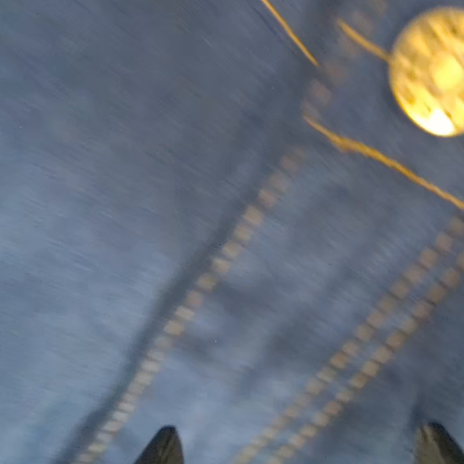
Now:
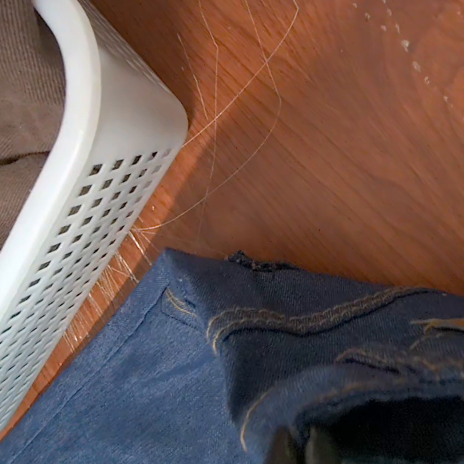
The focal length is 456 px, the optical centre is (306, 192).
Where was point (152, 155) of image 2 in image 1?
out of view
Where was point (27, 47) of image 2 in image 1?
out of view
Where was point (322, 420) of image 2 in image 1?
moved
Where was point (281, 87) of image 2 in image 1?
out of view
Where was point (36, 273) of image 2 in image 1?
out of view
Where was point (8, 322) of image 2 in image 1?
out of view
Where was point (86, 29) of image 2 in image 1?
out of view
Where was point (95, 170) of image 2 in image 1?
out of view
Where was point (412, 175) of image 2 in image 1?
out of view
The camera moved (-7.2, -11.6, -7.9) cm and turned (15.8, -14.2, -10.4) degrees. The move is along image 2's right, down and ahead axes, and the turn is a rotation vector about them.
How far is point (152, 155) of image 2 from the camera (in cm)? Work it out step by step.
Same point in image 1: out of view, so can't triangulate
Depth by eye ≈ 22.7 cm
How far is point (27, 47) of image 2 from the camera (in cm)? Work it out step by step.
Same point in image 1: out of view, so can't triangulate
Depth by eye ≈ 15.4 cm
